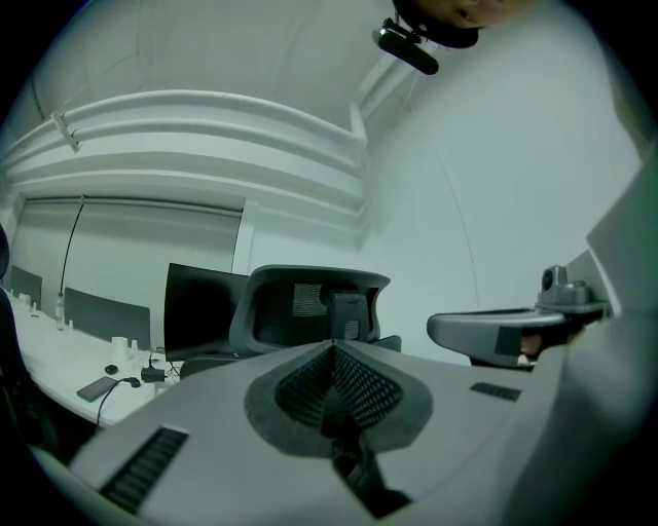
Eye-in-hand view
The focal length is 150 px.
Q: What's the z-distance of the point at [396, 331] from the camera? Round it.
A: 116 centimeters
